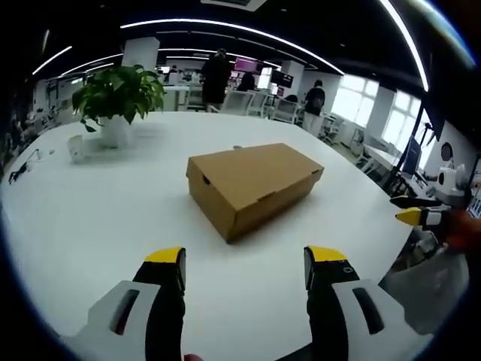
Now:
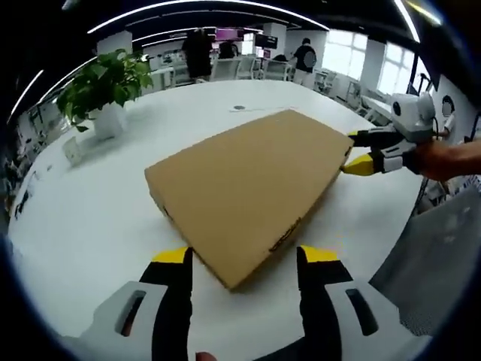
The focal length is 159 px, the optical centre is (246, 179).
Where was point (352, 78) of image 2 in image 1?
[359, 125]
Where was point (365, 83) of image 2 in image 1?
[370, 130]
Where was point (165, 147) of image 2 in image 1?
[163, 173]
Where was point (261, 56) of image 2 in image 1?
[275, 93]
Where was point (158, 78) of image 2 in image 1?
[173, 95]
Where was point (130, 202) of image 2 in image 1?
[121, 217]
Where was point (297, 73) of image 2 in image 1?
[306, 115]
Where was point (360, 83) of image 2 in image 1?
[365, 130]
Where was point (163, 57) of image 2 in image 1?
[183, 74]
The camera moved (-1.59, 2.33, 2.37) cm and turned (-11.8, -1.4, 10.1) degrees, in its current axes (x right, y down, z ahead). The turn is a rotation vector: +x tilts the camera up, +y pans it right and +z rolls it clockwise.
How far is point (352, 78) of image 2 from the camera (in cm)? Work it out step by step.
Match in image 1: (359, 125)
Lens distortion: too large to triangulate
Depth by eye: about 334.4 cm
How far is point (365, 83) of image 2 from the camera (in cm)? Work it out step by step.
Match in image 1: (370, 130)
Lens distortion: too large to triangulate
Depth by eye: about 309.8 cm
